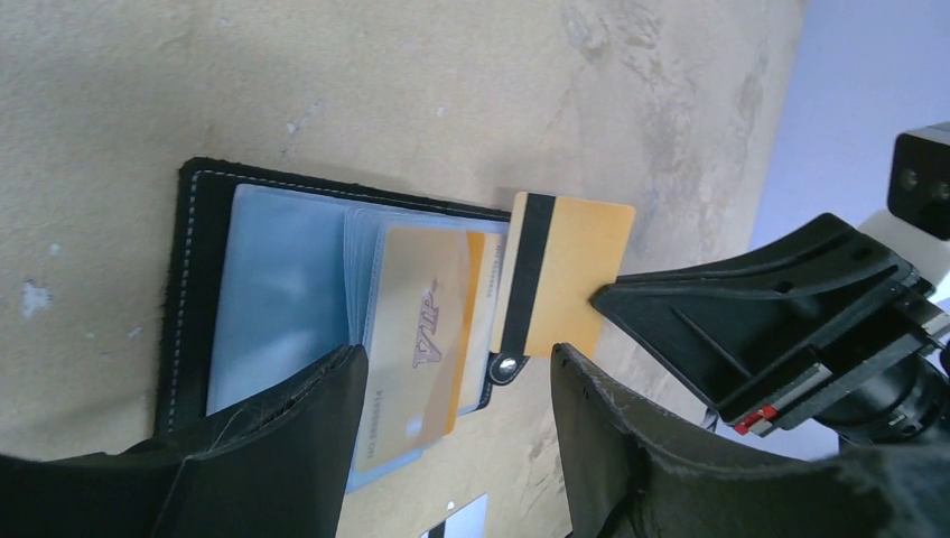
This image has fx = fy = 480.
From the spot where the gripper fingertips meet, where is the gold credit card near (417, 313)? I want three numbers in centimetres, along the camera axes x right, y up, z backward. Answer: (-1.8, 0.9, -4.1)
